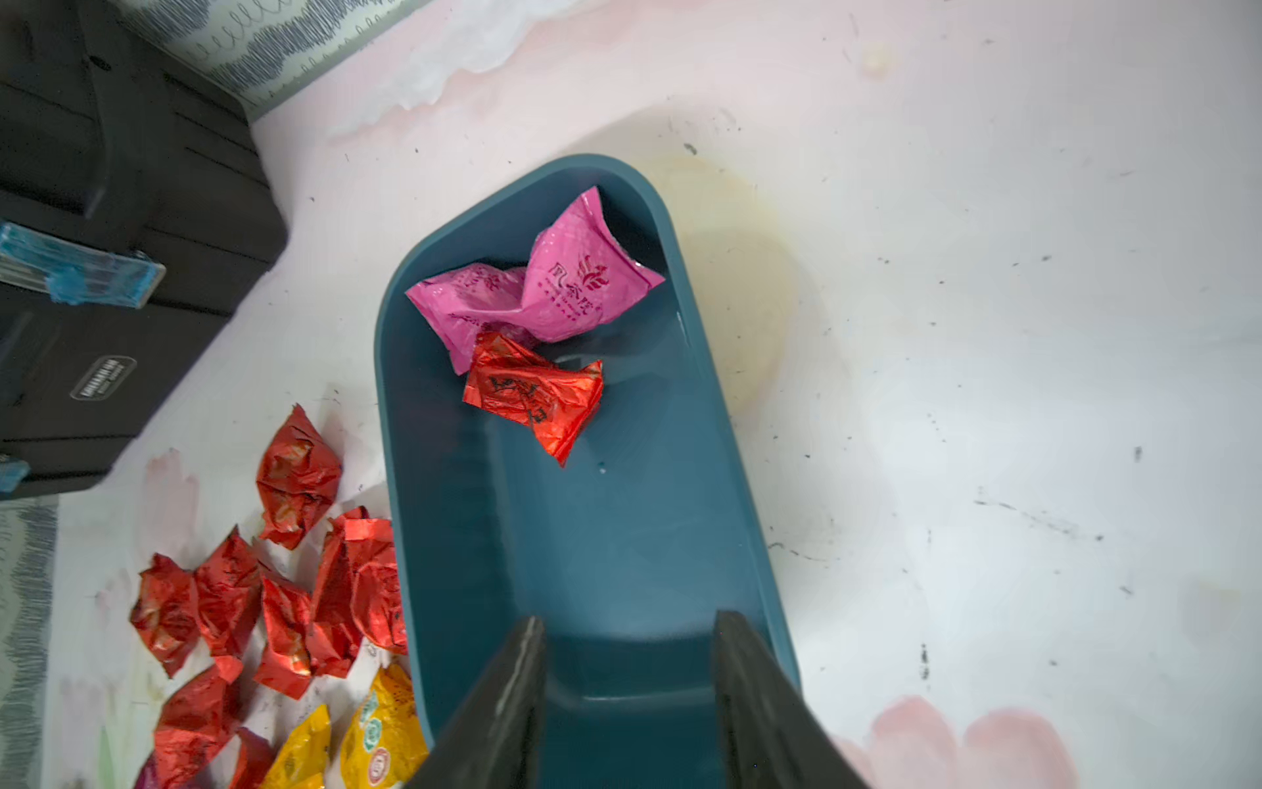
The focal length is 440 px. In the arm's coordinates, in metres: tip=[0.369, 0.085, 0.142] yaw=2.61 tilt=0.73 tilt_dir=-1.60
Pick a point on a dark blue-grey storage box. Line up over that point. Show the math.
Dark blue-grey storage box: at (615, 544)
Going straight down, the gripper lands at: (734, 543)
Offset right in the picture ≈ -0.065 m
Offset up in the picture ≈ -0.004 m
Picture right, in the arm's axes = (cos(yaw), sin(yaw)) = (cos(2.61), sin(2.61)) = (-0.862, 0.507)
Picture up, in the arm's axes = (-sin(yaw), cos(yaw)) = (-0.507, -0.862)
Move = offset right · picture right + offset up · picture up = -0.065 · (-0.862, 0.507) + (-0.004) · (-0.507, -0.862) = (0.058, -0.030) m
Target = tip + move = (0.369, 0.085) + (0.058, -0.030) = (0.427, 0.055) m
Distance to move = √(0.058² + (-0.030)²) = 0.065 m
Already lined up (within 0.02 m)? 0.065 ≥ 0.02, so no
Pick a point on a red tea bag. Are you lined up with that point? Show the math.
Red tea bag: at (519, 387)
Going straight down, the gripper lands at: (734, 543)
Offset right in the picture ≈ -0.108 m
Offset up in the picture ≈ 0.073 m
Picture right, in the arm's axes = (cos(yaw), sin(yaw)) = (cos(2.61), sin(2.61)) = (-0.862, 0.507)
Picture up, in the arm's axes = (-sin(yaw), cos(yaw)) = (-0.507, -0.862)
Move = offset right · picture right + offset up · picture up = -0.108 · (-0.862, 0.507) + 0.073 · (-0.507, -0.862) = (0.056, -0.118) m
Target = tip + move = (0.369, 0.085) + (0.056, -0.118) = (0.425, -0.033) m
Distance to move = √(0.056² + (-0.118)²) = 0.131 m
Lined up (within 0.02 m)? 0.131 ≥ 0.02, so no
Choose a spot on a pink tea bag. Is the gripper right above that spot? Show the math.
Pink tea bag: at (580, 283)
Going straight down, the gripper lands at: (734, 543)
Offset right in the picture ≈ -0.061 m
Offset up in the picture ≈ 0.116 m
Picture right, in the arm's axes = (cos(yaw), sin(yaw)) = (cos(2.61), sin(2.61)) = (-0.862, 0.507)
Picture up, in the arm's axes = (-sin(yaw), cos(yaw)) = (-0.507, -0.862)
Move = offset right · picture right + offset up · picture up = -0.061 · (-0.862, 0.507) + 0.116 · (-0.507, -0.862) = (-0.006, -0.131) m
Target = tip + move = (0.369, 0.085) + (-0.006, -0.131) = (0.363, -0.046) m
Distance to move = √((-0.006)² + (-0.131)²) = 0.131 m
Lined up (within 0.02 m)? 0.131 ≥ 0.02, so no
